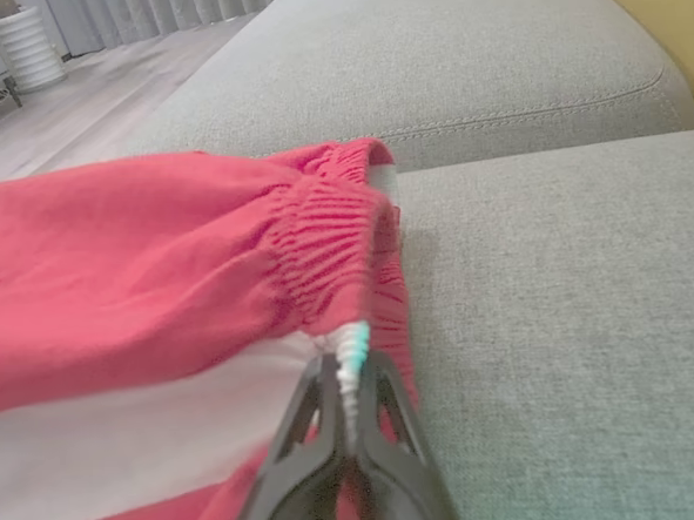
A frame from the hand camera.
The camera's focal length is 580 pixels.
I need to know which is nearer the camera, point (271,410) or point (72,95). Point (271,410).
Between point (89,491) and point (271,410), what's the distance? 4.4 centimetres.
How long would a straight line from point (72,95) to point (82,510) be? 307.9 centimetres.
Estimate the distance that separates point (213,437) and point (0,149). 256.0 centimetres.
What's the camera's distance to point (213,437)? 11.0 centimetres.
